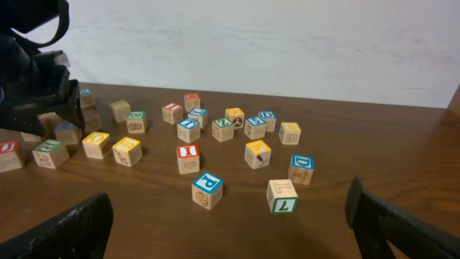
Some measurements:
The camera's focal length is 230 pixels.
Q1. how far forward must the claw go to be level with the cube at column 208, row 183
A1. The approach depth from the fingertips to the cube at column 208, row 183 is about 16.6 centimetres.

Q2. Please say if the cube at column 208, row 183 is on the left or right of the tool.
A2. For alignment with the cube at column 208, row 183, the direction of travel is left.

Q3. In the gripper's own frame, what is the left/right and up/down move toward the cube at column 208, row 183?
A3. To center the cube at column 208, row 183 on the tool axis, the gripper moves 2.5 centimetres to the left and 11.3 centimetres down.

